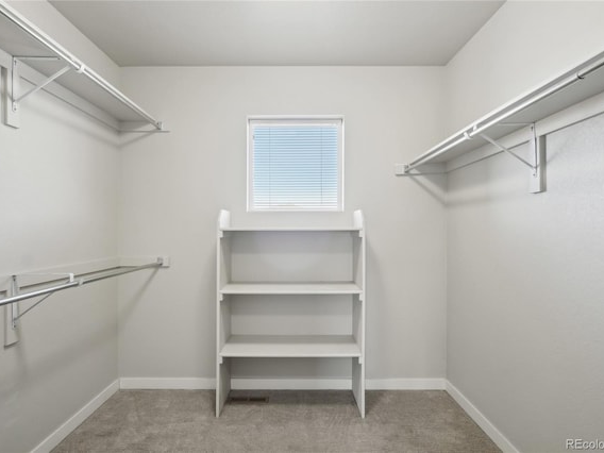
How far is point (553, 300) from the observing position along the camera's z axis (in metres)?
1.63

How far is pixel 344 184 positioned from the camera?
2.80 meters

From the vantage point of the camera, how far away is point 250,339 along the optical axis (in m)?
2.63

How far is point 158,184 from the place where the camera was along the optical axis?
2762mm

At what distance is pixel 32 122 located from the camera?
183 cm

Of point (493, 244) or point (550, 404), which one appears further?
point (493, 244)

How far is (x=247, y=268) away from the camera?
9.08 feet

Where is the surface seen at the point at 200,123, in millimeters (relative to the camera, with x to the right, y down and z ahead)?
(-761, -769, 2768)

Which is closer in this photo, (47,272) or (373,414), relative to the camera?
(47,272)

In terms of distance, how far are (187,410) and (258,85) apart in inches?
91.6

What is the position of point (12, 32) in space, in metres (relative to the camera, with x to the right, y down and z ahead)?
(-1.13, -0.76, 1.43)

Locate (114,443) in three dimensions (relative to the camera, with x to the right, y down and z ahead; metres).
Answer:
(-1.05, 1.21, 2.06)

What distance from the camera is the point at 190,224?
2.76m

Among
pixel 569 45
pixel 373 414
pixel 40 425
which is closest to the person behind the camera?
pixel 569 45

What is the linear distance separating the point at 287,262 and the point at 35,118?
1.75 meters

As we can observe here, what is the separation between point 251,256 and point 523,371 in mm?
1797

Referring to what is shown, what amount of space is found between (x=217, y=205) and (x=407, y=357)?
181 cm

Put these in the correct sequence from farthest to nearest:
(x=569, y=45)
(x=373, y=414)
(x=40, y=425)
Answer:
(x=373, y=414), (x=40, y=425), (x=569, y=45)

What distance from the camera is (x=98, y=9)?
2045 millimetres

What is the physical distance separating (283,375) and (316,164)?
1.61 m

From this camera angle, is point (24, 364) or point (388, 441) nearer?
point (24, 364)

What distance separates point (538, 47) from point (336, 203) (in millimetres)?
1534

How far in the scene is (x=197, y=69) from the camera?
2.76m
